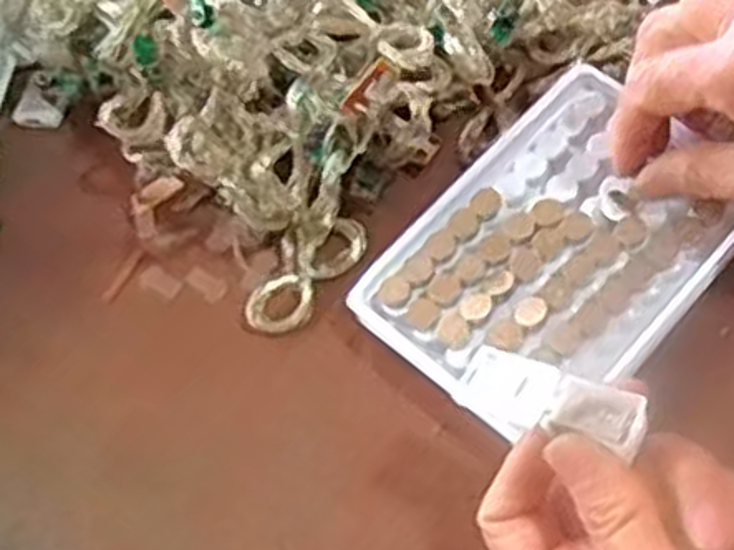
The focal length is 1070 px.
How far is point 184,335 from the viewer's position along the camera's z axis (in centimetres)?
41.8

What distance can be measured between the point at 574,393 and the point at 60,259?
23.6 centimetres

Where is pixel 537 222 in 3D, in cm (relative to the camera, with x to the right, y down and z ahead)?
(6.1, -1.8, 37.3)

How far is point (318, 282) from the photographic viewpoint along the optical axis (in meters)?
0.41

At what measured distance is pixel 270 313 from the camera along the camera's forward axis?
403 millimetres

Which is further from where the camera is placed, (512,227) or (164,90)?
(164,90)

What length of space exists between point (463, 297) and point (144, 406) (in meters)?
0.13

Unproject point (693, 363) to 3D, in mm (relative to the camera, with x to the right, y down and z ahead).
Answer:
(111, 31, 353)

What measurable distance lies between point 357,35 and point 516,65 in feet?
0.22

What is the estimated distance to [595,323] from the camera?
0.35 metres

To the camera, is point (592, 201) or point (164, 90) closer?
point (592, 201)

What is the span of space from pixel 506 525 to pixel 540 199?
123mm

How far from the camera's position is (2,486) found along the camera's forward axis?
411 mm

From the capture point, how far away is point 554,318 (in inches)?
13.97

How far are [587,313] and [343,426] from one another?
95 mm

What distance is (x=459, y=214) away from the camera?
38.3 centimetres

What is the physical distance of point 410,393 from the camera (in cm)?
38.0

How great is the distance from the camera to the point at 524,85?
0.42 meters

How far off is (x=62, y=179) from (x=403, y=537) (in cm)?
21.6

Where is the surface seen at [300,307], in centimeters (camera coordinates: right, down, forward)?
(-2.3, 1.2, 40.3)
